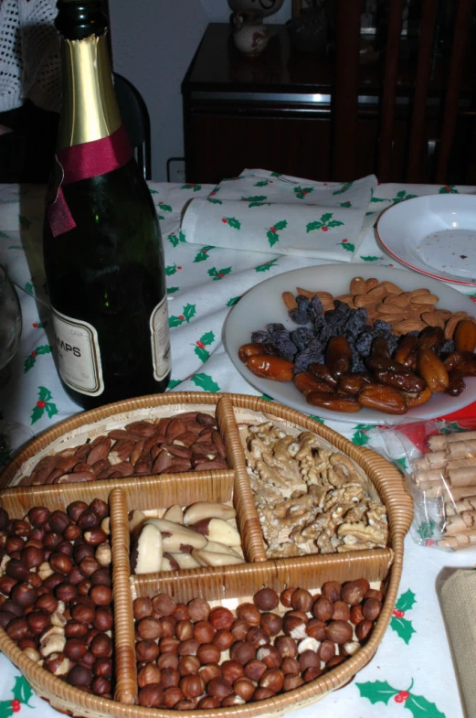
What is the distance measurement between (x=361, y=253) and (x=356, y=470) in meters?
0.47

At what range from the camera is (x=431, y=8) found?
4.01ft

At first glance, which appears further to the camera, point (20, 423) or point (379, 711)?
point (20, 423)

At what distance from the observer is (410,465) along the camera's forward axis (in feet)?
2.04

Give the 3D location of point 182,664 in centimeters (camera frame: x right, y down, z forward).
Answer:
(-4, 21, 47)

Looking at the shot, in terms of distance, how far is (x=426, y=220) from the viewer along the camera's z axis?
3.34 feet

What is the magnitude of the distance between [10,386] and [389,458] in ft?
1.36

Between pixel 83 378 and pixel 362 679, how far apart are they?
1.16 feet

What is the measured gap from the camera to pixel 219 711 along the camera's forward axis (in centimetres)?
40

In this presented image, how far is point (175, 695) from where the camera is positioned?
44 cm

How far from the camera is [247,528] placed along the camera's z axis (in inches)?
21.2

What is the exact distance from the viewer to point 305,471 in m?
0.60

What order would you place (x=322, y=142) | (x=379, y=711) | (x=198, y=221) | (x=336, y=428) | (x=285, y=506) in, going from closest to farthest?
(x=379, y=711), (x=285, y=506), (x=336, y=428), (x=198, y=221), (x=322, y=142)

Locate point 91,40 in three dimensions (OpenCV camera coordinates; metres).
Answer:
(-0.12, -0.26, 0.55)

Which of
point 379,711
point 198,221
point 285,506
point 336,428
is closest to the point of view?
point 379,711

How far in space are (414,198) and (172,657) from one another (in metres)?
0.78

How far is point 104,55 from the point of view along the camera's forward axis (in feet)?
1.90

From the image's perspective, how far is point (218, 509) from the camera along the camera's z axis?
57 cm

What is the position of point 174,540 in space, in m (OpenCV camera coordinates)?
(-0.05, 0.14, 0.54)

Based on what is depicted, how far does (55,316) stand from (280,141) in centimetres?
145

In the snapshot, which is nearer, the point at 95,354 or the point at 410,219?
the point at 95,354

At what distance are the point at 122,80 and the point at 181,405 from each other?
85 cm

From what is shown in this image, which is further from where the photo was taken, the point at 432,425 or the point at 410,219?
the point at 410,219
